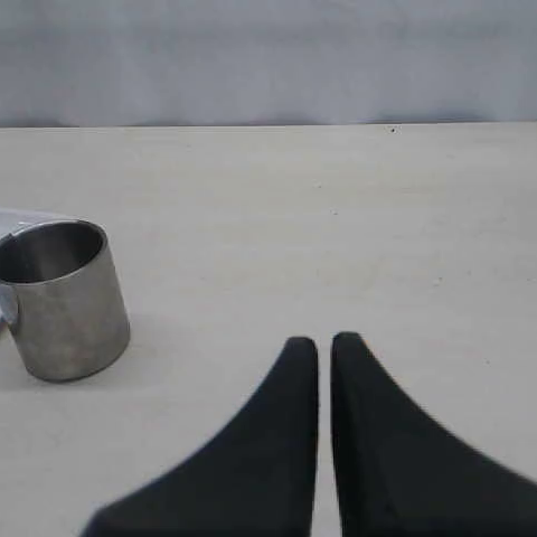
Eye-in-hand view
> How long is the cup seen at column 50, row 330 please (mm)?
Approx. 103 millimeters
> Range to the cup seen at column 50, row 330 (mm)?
Approx. 329 millimeters
